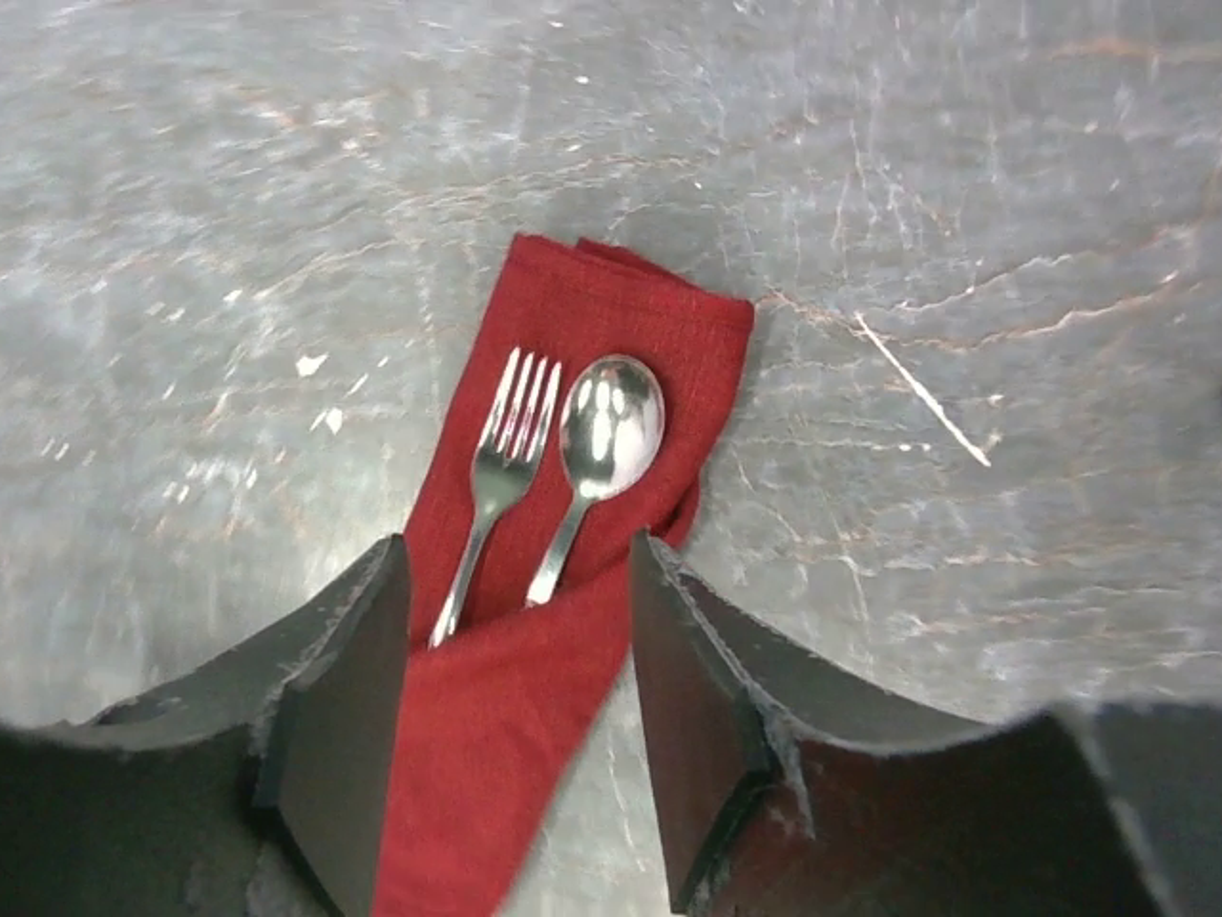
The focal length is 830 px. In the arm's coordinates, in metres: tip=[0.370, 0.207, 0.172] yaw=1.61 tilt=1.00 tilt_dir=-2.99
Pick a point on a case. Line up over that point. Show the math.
Case: at (491, 736)
Going straight down, the gripper lands at: (593, 551)
Gap right in the picture ~ -0.036 m
Gap up in the picture ~ -0.065 m
Picture right, in the arm's axes = (cos(yaw), sin(yaw)) = (cos(1.61), sin(1.61)) = (-0.039, 0.999)
Picture up, in the arm's axes = (-sin(yaw), cos(yaw)) = (-0.999, -0.039)
Move = gap right * picture right + gap up * picture up = -0.036 * (-0.039, 0.999) + (-0.065) * (-0.999, -0.039) = (0.066, -0.033) m
Goal = tip + move = (0.370, 0.207) + (0.066, -0.033) = (0.436, 0.174) m
Distance to move = sqrt(0.066**2 + (-0.033)**2) = 0.074 m
Lined up before the move (within 0.02 m)? 0.074 >= 0.02, so no
